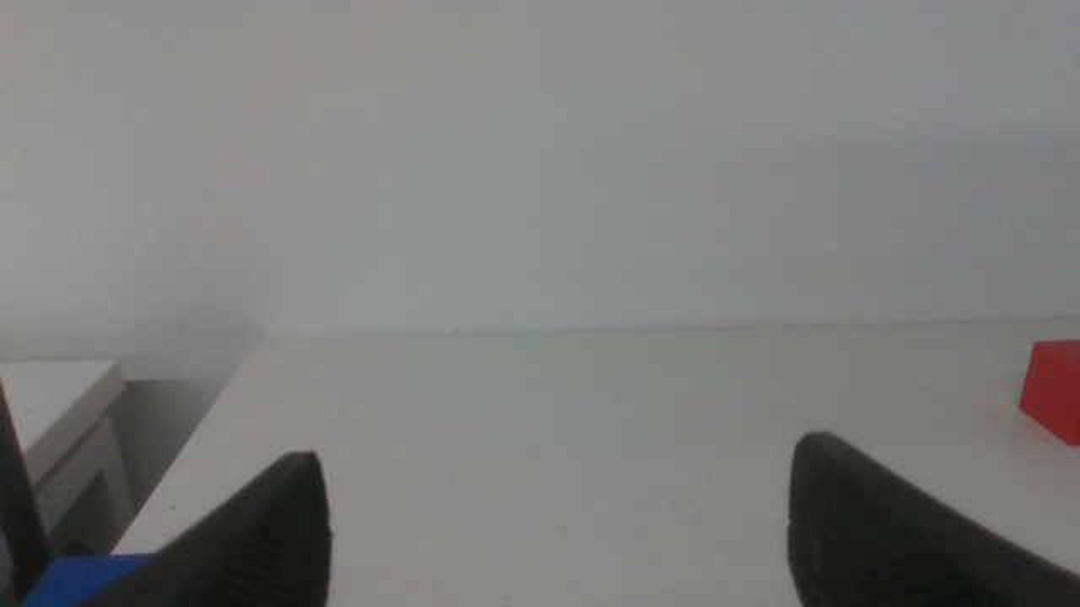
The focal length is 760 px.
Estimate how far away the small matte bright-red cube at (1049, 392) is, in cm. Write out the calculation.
Actual size ≈ 5.8 cm
Edge pixels: (1049, 341), (1049, 429)
Size in the image = 429 - 341 = 88 px
Distance = focal length · actual size / size in the image = 760 · 5.8 / 88 = 50.1 cm
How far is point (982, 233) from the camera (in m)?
0.638
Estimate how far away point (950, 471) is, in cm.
46.8
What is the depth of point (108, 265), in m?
0.632
